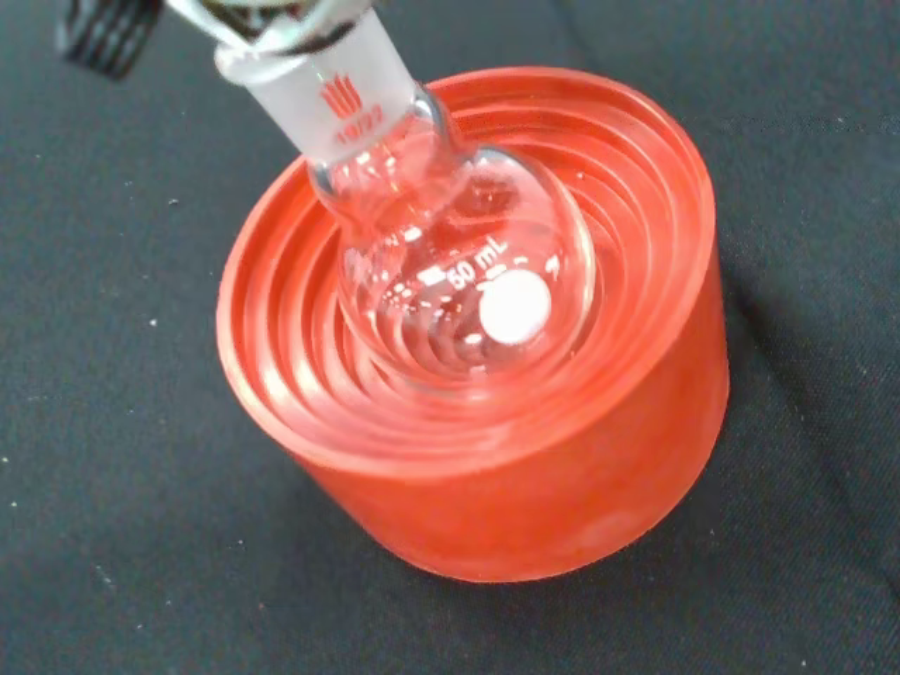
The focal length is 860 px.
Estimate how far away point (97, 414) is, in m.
0.23
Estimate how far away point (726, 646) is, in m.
0.15
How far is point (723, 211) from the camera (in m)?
0.21
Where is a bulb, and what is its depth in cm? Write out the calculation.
Location: (467, 249)
Edges: (346, 35), (517, 374)
Apparent size = sqrt((517 - 346)^2 + (374 - 35)^2) = 380 px
Physical size: about 6.1 cm
Depth = focal length * physical size / apparent size = 860 * 6.1 / 380 = 13.8 cm
